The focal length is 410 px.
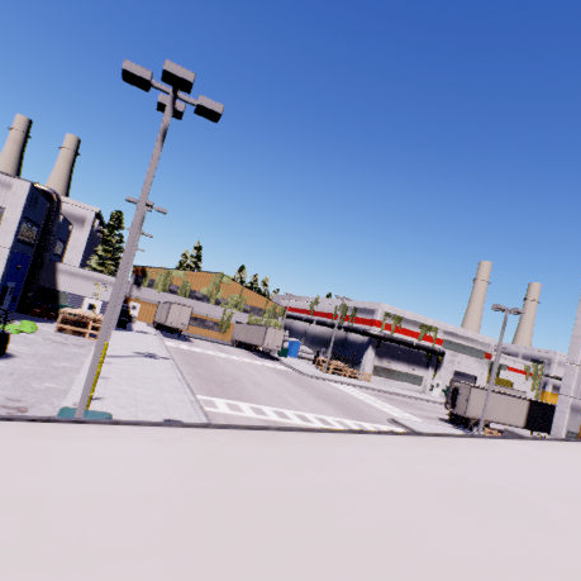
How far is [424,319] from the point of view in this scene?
57.8 meters

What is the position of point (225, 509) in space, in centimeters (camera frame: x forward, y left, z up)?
(195, 31, -107)

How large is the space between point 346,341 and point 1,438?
6008cm

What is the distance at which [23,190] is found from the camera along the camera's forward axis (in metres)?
30.7

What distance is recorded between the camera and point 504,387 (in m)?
73.3

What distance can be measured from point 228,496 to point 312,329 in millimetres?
71561

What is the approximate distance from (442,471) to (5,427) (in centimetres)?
297

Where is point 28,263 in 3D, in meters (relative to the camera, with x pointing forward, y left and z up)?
(37.61, 23.06, 2.18)

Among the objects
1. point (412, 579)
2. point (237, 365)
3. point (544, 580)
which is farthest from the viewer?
point (237, 365)

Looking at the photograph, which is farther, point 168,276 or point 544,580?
point 168,276

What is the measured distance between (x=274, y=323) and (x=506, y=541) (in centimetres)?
6599

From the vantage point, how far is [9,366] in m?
18.8

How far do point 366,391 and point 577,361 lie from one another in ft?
68.3

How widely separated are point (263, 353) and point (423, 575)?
189ft

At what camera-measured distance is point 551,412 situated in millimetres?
37282

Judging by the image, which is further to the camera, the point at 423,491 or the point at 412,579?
the point at 423,491

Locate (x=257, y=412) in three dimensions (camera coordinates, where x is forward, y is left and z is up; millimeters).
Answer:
(22143, 1727, -6753)

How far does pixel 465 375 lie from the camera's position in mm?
61518

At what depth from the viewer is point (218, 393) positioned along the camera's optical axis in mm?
24564

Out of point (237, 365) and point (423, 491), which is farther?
point (237, 365)

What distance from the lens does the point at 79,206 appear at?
2814 inches

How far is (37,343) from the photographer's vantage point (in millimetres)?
25378

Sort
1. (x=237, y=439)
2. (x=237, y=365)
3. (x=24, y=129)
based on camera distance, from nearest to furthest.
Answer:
(x=237, y=439) → (x=237, y=365) → (x=24, y=129)
